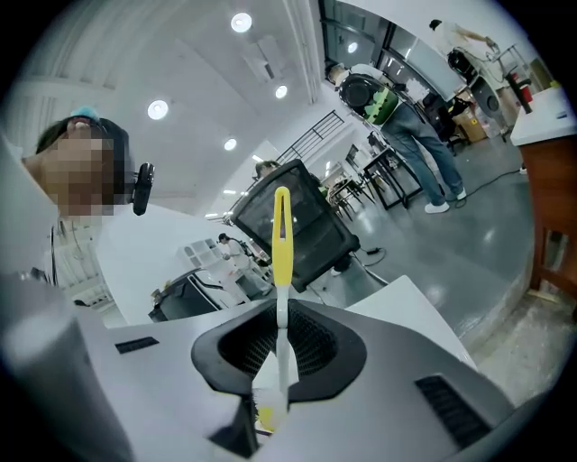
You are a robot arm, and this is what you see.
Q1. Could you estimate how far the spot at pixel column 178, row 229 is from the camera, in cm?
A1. 271.8 cm

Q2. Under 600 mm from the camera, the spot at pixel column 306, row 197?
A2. Nope

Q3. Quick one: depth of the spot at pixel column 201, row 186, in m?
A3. 5.513 m

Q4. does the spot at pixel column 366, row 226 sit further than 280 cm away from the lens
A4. Nope

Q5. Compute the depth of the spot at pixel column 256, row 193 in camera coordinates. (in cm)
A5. 63.4 cm

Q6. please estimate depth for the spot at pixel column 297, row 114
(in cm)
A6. 468.2 cm

